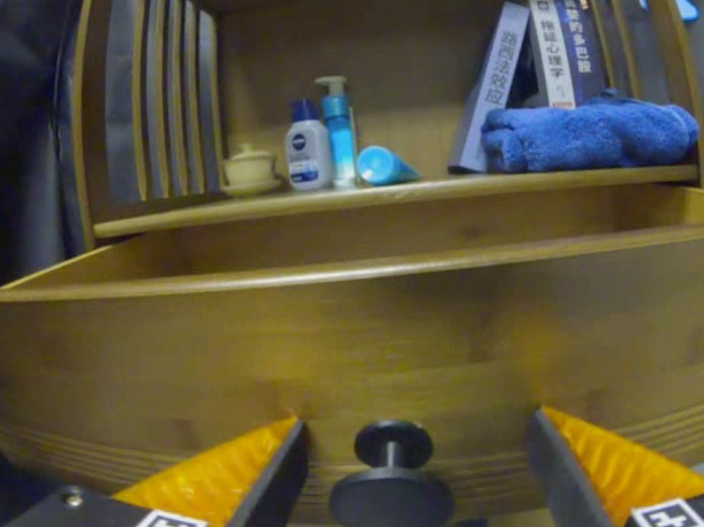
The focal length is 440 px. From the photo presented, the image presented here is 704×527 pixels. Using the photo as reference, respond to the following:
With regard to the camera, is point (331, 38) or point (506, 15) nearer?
point (506, 15)

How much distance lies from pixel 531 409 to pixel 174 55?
59.8 centimetres

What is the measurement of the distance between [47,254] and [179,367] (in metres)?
0.696

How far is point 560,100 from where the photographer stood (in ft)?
1.441

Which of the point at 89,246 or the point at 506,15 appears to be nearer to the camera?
the point at 89,246

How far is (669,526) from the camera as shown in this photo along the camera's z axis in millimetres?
54

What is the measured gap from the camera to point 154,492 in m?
0.091

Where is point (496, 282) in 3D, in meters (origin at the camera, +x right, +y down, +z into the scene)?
(0.045, 0.007, 0.134)

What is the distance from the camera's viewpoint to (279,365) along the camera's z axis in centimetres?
14.9

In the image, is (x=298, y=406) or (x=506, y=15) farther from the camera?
(x=506, y=15)

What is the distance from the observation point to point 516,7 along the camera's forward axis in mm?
424

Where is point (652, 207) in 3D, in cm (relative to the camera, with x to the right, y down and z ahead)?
(25.8, -5.6, 31.6)

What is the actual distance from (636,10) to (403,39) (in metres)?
0.355

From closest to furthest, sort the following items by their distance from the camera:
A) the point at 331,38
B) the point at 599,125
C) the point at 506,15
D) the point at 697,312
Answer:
1. the point at 697,312
2. the point at 599,125
3. the point at 506,15
4. the point at 331,38

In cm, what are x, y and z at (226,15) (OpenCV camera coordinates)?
(-23.0, -47.4, 61.4)

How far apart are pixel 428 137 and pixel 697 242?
1.801ft

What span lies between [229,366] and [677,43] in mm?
421

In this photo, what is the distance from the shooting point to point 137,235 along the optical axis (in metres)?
0.367

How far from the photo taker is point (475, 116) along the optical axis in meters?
0.463

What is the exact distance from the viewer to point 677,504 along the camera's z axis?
6.0cm

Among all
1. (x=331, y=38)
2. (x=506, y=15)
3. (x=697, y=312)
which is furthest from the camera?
(x=331, y=38)

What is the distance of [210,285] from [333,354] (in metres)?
0.049

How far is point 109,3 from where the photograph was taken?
13.04 inches
